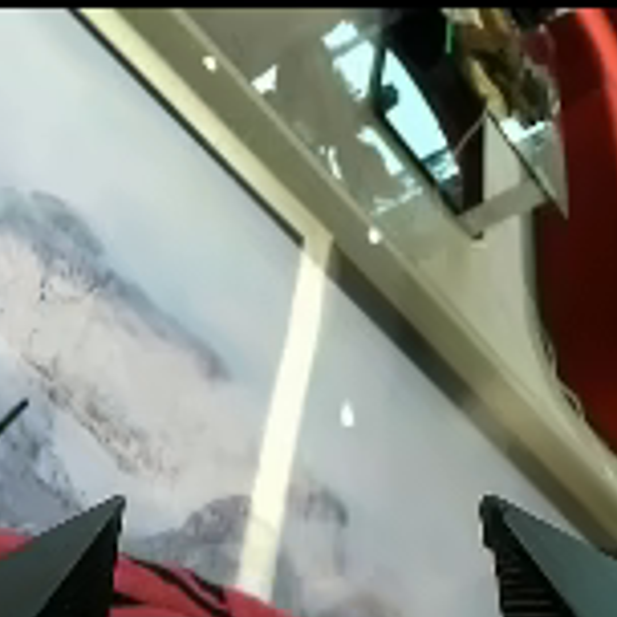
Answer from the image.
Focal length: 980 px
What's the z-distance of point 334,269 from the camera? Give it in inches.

The depth is 34.9 inches.

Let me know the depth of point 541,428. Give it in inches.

Point 541,428 sits about 43.5 inches away.

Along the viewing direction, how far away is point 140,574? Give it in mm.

Estimated at 541 millimetres.

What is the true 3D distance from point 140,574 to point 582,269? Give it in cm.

~293.3 centimetres

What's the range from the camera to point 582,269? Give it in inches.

It's roughly 129.2 inches from the lens.

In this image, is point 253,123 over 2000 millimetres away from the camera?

no

